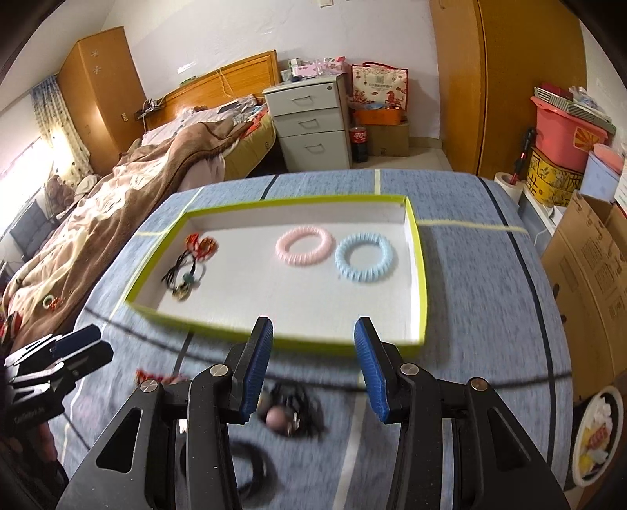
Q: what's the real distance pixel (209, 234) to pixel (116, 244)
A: About 44.4 cm
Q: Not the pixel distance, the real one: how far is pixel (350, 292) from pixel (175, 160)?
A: About 80.5 cm
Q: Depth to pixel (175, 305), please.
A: About 22.3 cm
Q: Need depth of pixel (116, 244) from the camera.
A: About 49.4 cm
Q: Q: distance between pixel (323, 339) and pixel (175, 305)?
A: About 17.2 cm
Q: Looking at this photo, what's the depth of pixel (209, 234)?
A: About 29.4 cm
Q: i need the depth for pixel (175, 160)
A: About 68.7 cm
